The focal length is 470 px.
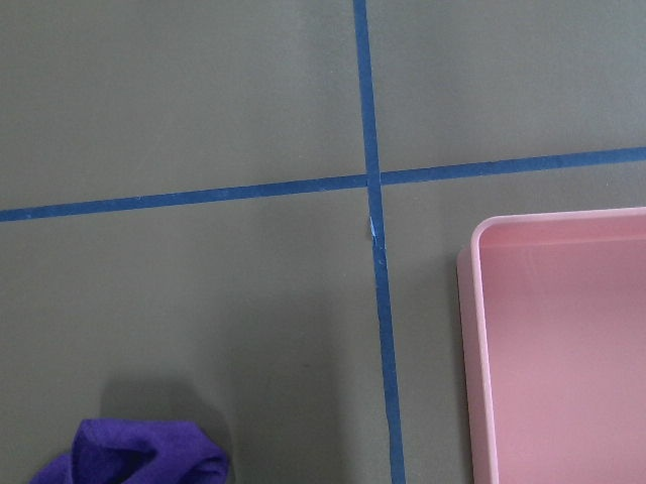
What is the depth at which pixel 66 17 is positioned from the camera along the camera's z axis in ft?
1.329

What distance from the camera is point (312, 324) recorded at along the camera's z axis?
1.191 ft

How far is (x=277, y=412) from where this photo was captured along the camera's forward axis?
0.361m

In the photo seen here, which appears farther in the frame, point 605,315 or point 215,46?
point 215,46

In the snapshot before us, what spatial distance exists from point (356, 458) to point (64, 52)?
41.5 cm

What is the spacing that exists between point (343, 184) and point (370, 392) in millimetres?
162

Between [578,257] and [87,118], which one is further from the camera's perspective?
[87,118]

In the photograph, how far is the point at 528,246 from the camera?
0.344 m

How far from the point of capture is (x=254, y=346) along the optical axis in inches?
14.44

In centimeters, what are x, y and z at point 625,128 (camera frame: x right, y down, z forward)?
(22.5, -8.4, 34.8)

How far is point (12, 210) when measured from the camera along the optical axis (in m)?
0.398

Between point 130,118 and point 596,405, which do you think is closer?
point 596,405

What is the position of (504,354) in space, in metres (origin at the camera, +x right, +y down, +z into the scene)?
(0.132, 0.084, 0.342)

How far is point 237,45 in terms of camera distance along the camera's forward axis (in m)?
0.386

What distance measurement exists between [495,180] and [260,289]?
20.0cm

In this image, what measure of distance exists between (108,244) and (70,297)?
5.5 centimetres

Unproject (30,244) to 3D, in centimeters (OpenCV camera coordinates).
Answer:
(-24.8, 0.3, 39.4)

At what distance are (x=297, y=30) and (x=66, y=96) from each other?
20.6 centimetres

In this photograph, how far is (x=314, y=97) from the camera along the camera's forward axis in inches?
14.78

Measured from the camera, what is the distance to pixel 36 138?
400 mm
